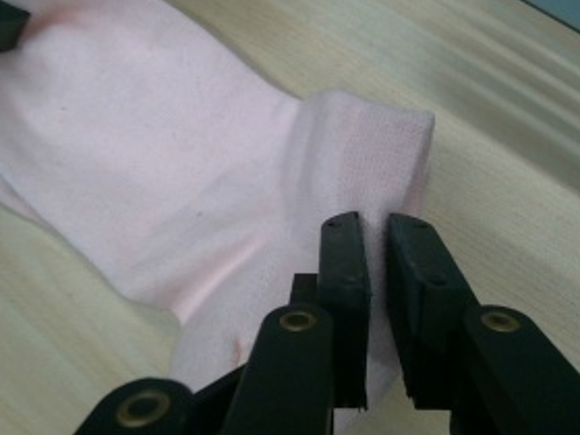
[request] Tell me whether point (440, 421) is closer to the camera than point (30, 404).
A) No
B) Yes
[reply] B
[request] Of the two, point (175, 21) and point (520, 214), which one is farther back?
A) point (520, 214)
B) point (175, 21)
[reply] B
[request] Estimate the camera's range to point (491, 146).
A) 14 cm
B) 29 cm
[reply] A
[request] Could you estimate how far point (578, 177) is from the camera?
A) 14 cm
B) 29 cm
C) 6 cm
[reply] A
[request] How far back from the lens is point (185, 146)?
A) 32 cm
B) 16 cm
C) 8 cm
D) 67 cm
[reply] B
